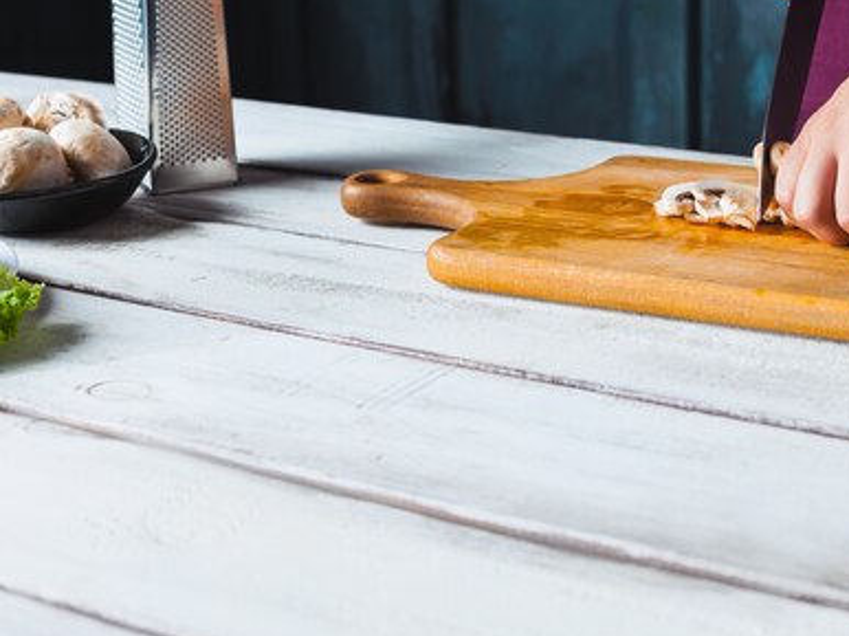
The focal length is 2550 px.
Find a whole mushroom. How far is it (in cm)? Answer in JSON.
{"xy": [89, 148], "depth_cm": 157.1}
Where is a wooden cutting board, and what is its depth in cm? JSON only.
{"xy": [685, 256], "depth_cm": 144.2}
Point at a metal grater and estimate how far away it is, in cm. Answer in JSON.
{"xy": [170, 36], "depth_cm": 164.5}
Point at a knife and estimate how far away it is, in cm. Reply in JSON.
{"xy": [795, 62], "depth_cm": 156.1}
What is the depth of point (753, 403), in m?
1.285
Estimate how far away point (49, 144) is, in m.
1.546
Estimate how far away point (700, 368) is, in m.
1.332
